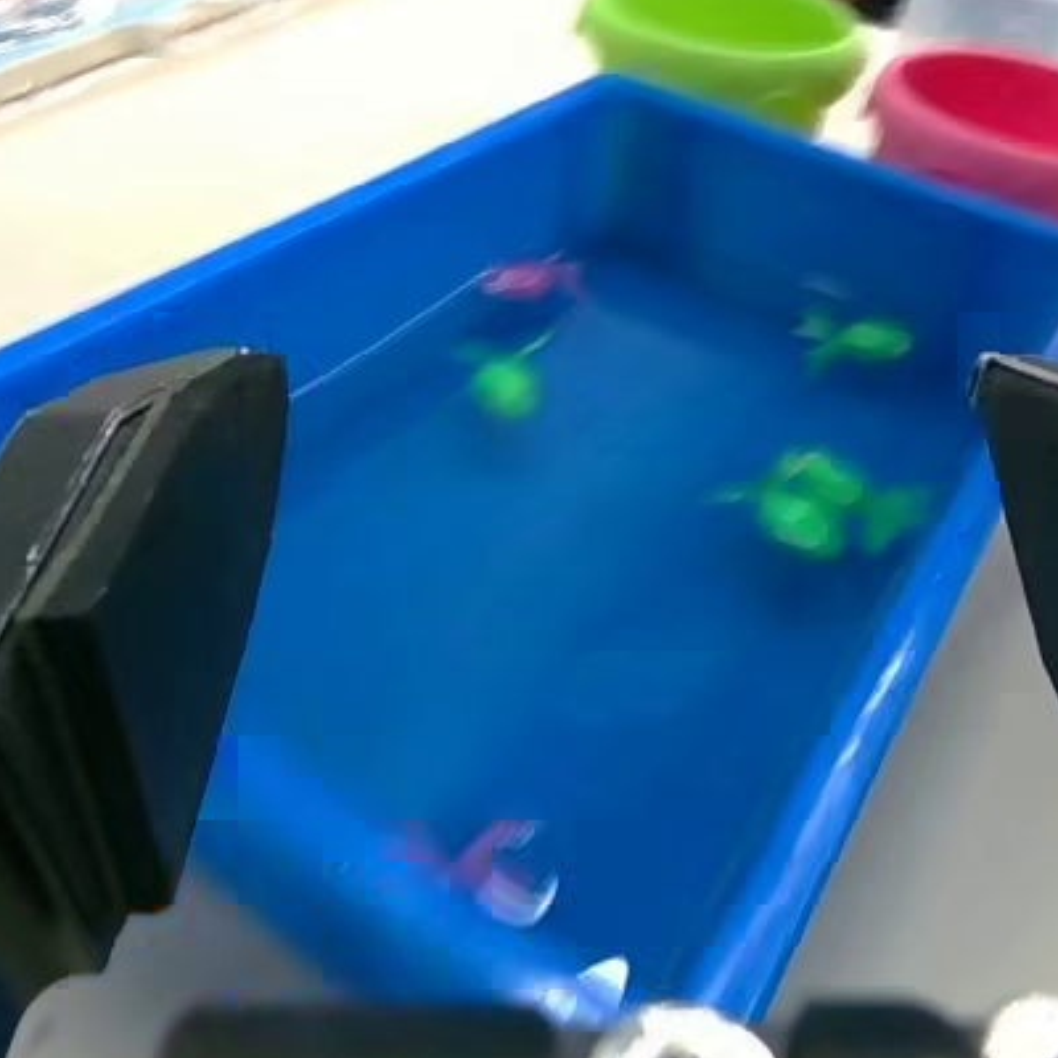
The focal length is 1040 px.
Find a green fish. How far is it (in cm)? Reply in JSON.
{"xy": [503, 384], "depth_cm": 32.1}
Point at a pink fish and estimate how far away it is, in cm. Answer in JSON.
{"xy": [519, 281], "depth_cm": 36.4}
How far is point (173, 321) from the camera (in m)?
0.244
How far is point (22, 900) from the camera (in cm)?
6.1
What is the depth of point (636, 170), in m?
0.370
